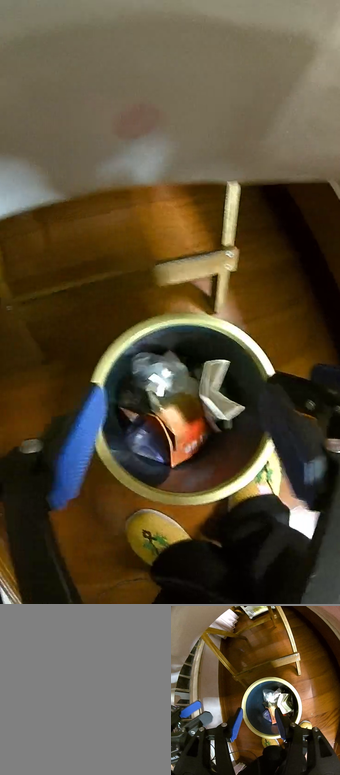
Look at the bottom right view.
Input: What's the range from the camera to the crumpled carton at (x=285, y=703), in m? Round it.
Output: 0.31 metres
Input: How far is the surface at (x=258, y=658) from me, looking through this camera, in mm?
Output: 613 millimetres
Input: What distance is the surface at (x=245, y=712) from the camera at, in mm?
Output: 335 millimetres
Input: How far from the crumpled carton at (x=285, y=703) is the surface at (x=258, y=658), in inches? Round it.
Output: 18 inches
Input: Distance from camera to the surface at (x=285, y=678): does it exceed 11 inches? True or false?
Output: true
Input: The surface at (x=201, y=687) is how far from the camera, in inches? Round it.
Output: 20 inches
